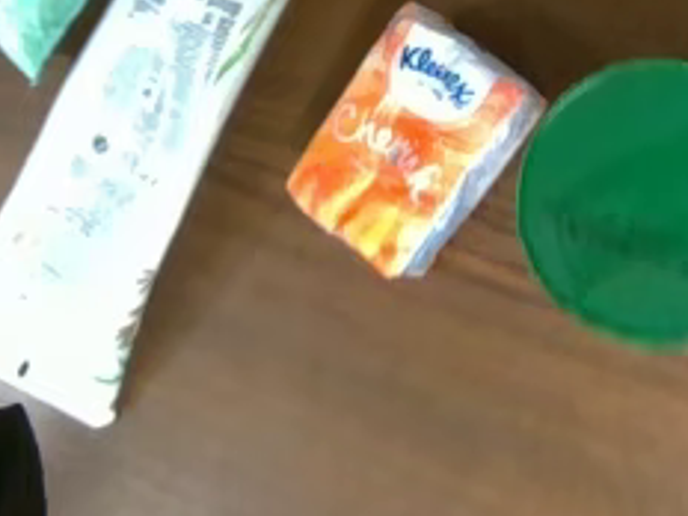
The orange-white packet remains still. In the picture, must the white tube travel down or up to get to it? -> Up.
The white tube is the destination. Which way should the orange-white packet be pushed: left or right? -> Left.
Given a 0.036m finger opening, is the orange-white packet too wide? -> Yes.
